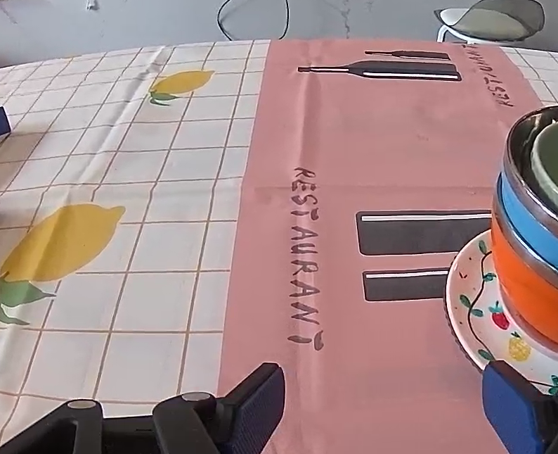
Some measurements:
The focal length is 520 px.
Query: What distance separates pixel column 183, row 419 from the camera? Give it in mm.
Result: Pixel column 183, row 419 sits about 89 millimeters away.
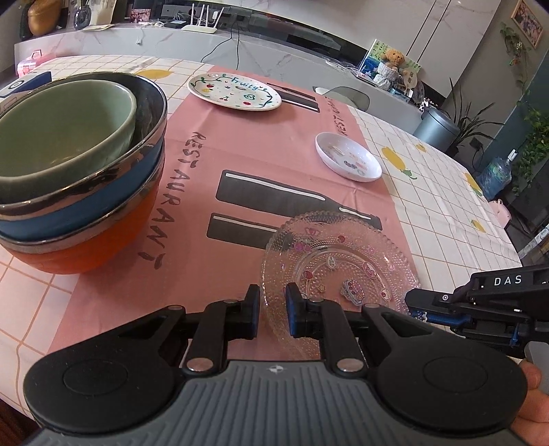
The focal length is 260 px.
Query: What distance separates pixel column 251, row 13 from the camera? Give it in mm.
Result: Pixel column 251, row 13 sits about 1136 millimeters away.
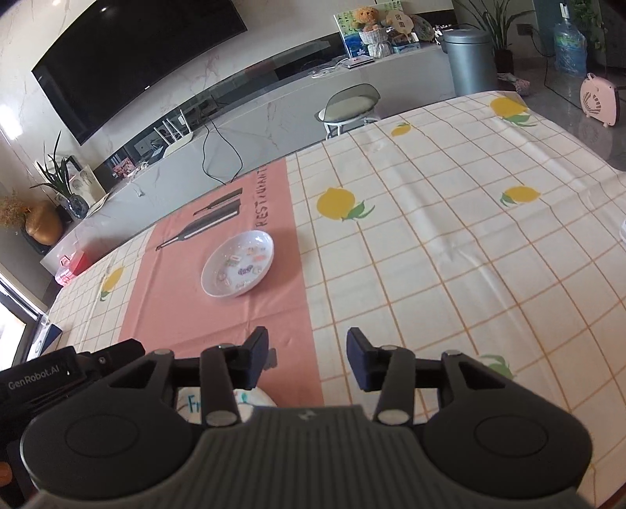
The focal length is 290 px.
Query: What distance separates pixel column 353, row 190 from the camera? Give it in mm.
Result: Pixel column 353, row 190 sits about 356 millimeters away.
